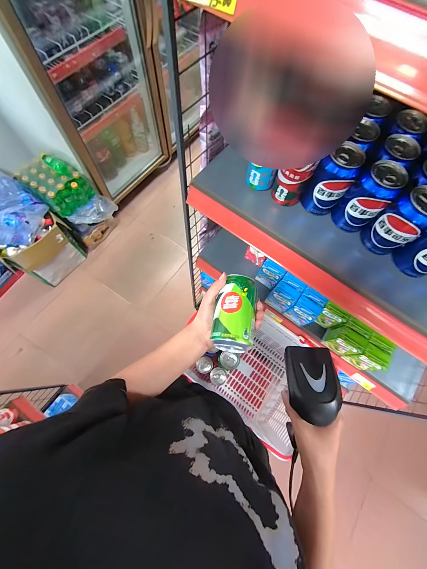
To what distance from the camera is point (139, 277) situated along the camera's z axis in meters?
1.521

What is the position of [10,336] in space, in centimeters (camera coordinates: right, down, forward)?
(-119.3, 30.3, 135.8)

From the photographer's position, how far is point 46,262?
1.314 metres

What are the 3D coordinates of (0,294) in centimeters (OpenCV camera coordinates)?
(-128.3, 5.8, 139.4)

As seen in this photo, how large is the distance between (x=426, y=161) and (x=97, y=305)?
1513 mm

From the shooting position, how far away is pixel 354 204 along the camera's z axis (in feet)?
1.252

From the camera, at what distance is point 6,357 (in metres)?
1.303

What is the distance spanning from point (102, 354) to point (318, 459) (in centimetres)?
131.9

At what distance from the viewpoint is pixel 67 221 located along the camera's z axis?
1384 millimetres

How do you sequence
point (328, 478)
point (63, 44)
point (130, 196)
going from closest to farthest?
point (328, 478) → point (63, 44) → point (130, 196)

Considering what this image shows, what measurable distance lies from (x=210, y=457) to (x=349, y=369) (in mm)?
607

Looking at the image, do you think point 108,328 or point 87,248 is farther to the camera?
point 87,248

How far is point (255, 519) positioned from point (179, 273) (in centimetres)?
141.7

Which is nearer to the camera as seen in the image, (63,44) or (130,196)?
(63,44)

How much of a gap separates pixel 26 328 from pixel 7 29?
52.34 inches

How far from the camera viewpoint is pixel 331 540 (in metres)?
0.280

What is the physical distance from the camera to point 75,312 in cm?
140.7

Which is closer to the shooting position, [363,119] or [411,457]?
[363,119]

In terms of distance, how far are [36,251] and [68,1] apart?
1105 millimetres

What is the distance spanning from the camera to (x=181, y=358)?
376 millimetres

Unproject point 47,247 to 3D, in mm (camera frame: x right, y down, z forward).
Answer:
(-909, -201, 1268)

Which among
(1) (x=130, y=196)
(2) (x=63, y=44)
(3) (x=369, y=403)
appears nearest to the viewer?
(3) (x=369, y=403)

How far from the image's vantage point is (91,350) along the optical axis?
135.0 centimetres
